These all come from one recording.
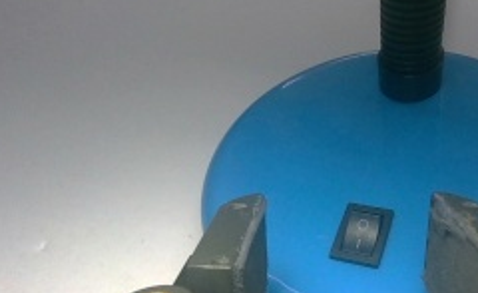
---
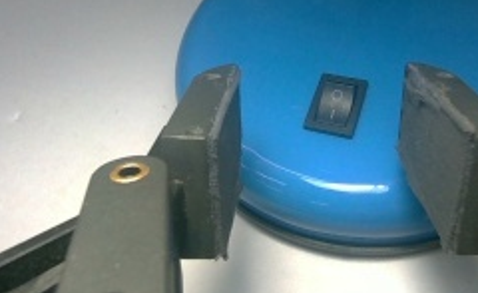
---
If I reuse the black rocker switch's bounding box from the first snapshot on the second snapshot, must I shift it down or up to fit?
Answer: up
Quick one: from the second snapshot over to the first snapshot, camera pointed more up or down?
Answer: up
